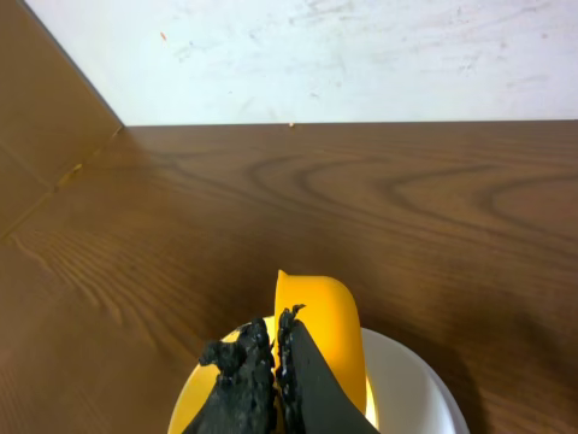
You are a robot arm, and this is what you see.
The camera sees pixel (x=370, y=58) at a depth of 42.1 cm.
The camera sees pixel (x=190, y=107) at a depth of 68.9 cm.
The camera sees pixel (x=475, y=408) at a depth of 24.0 cm.
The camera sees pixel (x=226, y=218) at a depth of 47.9 cm.
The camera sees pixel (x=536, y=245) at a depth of 29.5 cm.
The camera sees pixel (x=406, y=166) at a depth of 40.9 cm.
